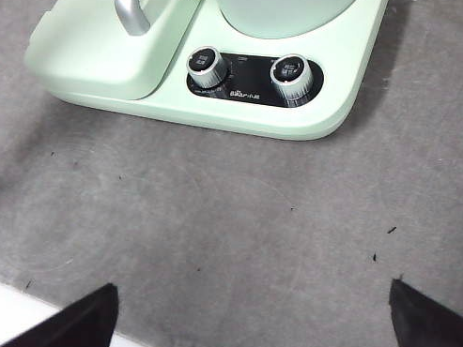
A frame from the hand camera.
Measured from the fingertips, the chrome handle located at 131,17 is 0.34 metres away.
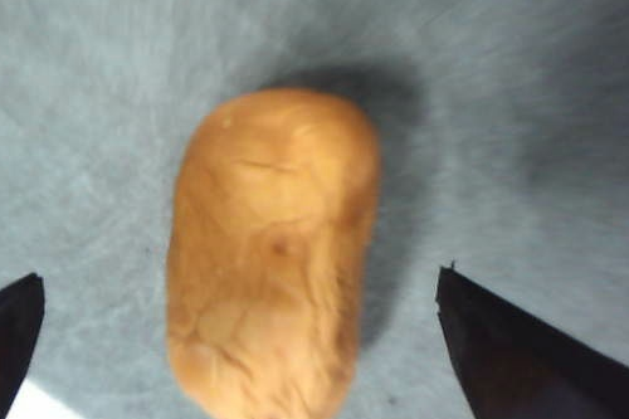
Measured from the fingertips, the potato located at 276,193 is 0.02 metres away.
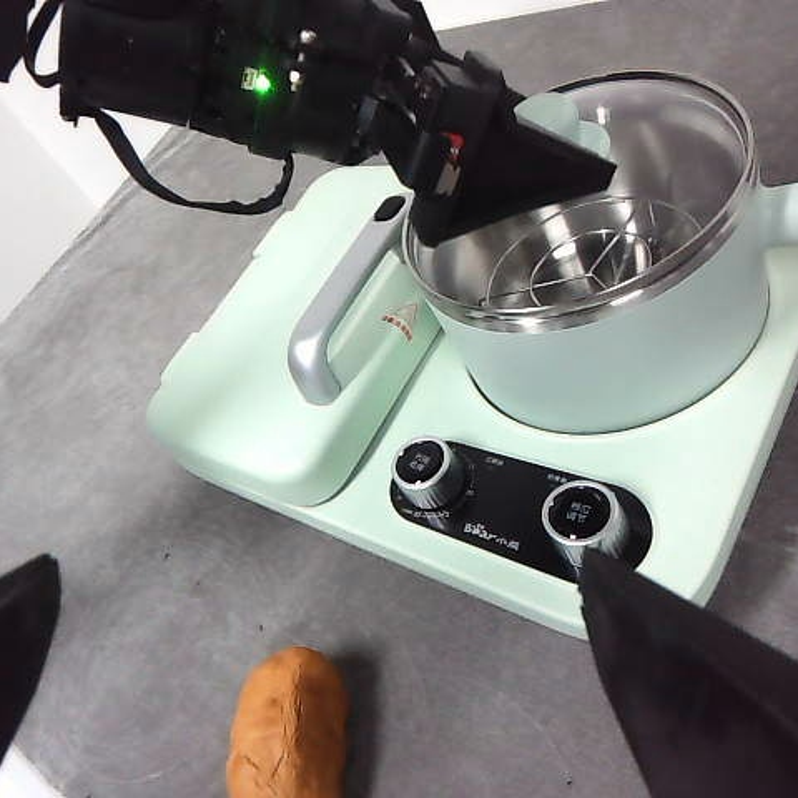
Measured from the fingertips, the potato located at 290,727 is 0.27 metres away.
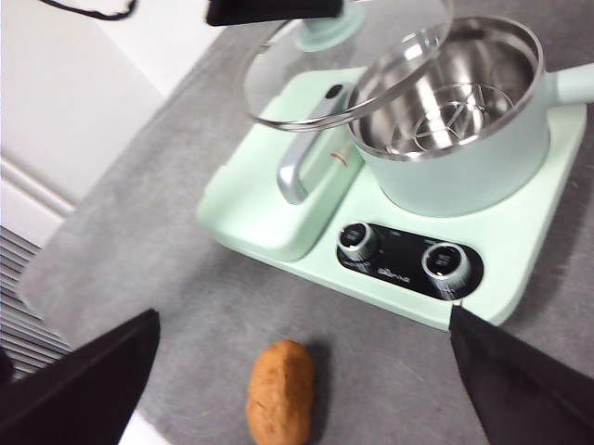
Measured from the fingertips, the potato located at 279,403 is 0.26 metres away.
